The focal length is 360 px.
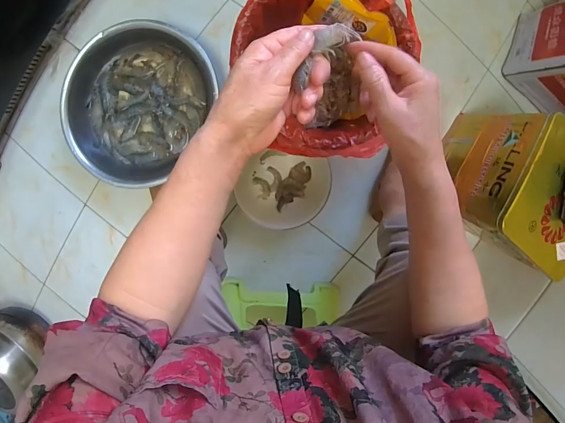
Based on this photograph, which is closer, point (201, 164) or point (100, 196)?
point (201, 164)

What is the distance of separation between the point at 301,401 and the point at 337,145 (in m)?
0.33

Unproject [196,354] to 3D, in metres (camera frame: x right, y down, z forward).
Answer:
(-0.076, 0.131, 0.296)

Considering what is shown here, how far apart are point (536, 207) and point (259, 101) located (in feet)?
1.64

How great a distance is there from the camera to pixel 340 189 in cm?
81.4

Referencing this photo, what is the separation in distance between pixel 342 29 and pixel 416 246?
21.9cm

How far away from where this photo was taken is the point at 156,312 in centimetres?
30.5

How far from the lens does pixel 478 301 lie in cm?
32.8

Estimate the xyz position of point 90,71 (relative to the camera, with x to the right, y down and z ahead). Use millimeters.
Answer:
(-419, -301, 653)

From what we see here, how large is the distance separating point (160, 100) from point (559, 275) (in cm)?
90.3

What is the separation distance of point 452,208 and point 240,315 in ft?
1.81

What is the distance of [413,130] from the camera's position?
283 millimetres

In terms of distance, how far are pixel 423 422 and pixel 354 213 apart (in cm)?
63.4

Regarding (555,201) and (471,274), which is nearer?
(471,274)

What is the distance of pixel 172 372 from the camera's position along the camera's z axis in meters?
0.25

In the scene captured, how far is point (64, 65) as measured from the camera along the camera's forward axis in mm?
689

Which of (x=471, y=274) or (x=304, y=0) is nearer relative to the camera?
(x=471, y=274)

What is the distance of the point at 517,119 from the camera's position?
0.55m

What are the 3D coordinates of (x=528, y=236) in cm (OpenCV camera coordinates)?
(41.3, 5.1, 49.3)

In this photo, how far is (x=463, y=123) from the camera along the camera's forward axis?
74.5cm

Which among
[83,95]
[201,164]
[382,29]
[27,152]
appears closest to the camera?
[201,164]

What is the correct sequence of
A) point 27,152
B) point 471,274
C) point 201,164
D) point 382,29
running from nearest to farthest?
point 201,164
point 471,274
point 382,29
point 27,152

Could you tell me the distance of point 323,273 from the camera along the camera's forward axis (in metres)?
0.85
